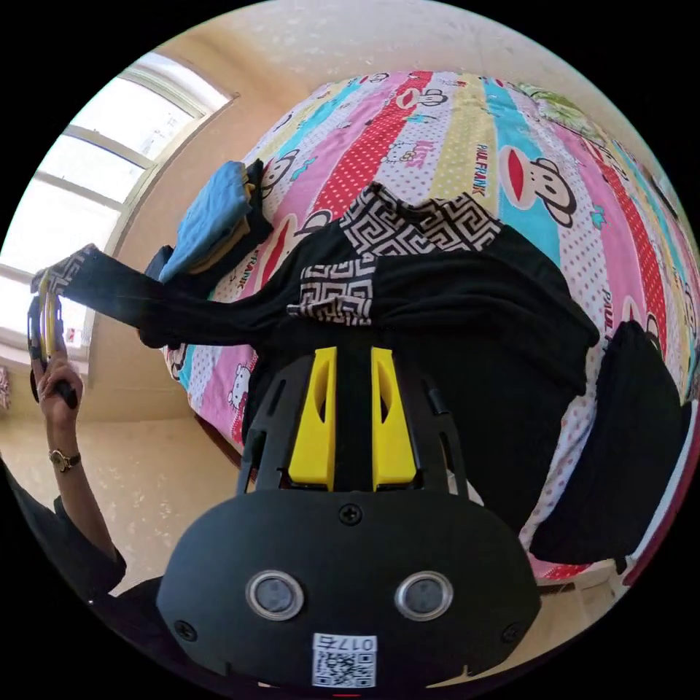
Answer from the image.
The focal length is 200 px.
[request] Need to know how much deeper the surface at (205, 351) is than the surface at (397, 278). (Unit: centimeters) Reply in plain English.
[reply] Measured from the camera, the surface at (205, 351) sits behind the surface at (397, 278) by 20.8cm.
[request] Need to know how much deeper the surface at (206, 383) is than the surface at (334, 294). (Unit: centimeters) Reply in plain English.
[reply] Measured from the camera, the surface at (206, 383) sits behind the surface at (334, 294) by 13.2cm.
[request] Need to know how much deeper the surface at (192, 272) is than the surface at (343, 302). (Unit: centimeters) Reply in plain English.
[reply] Measured from the camera, the surface at (192, 272) sits behind the surface at (343, 302) by 14.4cm.
[request] i need the depth for the surface at (327, 192)
(Unit: centimeters) Reply in plain English.
[reply] From the lens, the surface at (327, 192) is about 41.9cm away.
